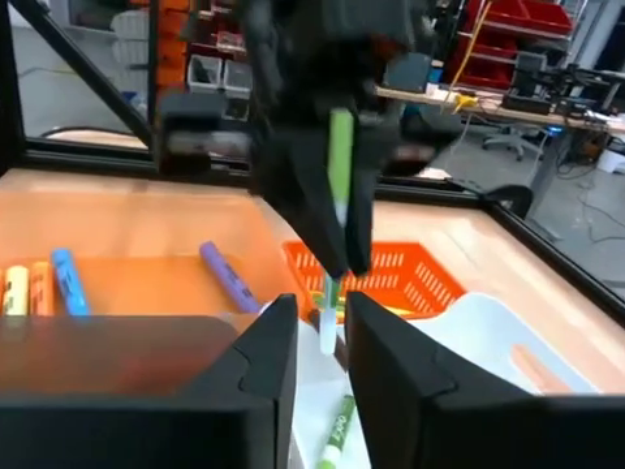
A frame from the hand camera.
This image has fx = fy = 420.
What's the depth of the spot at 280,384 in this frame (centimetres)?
6.2 centimeters.
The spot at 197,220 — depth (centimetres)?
45.0 centimeters.
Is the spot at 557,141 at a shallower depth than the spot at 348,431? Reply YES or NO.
NO.
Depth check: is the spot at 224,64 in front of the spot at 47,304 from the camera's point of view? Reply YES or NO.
NO.
